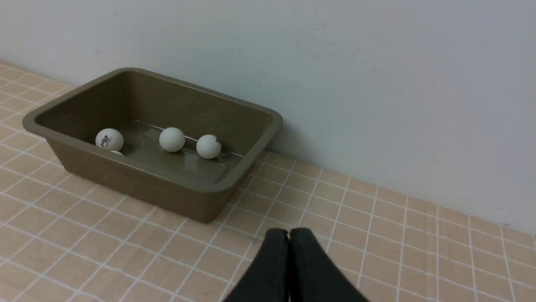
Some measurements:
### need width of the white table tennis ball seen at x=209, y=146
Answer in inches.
Roughly 1.6 in.

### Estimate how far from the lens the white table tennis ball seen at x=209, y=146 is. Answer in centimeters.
Roughly 60.7 cm.

